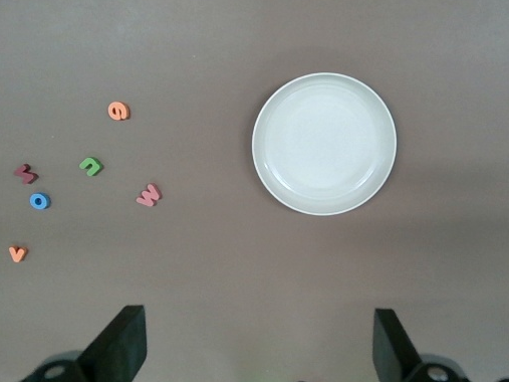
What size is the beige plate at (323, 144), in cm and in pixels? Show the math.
Real size ≈ 20.0 cm
Edge pixels: (251, 144), (397, 144)
Size in the image = 397 - 251 = 146 px
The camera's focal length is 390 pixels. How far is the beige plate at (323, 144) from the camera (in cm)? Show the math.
Distance from the camera = focal length × real size / size in the image = 390 × 20.0 / 146 = 53.4 cm
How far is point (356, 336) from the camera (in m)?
0.632
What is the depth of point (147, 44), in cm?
52.7
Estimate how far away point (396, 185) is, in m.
0.572
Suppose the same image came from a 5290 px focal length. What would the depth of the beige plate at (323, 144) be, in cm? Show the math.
Distance from the camera = focal length × real size / size in the image = 5290 × 20.0 / 146 = 724.7 cm
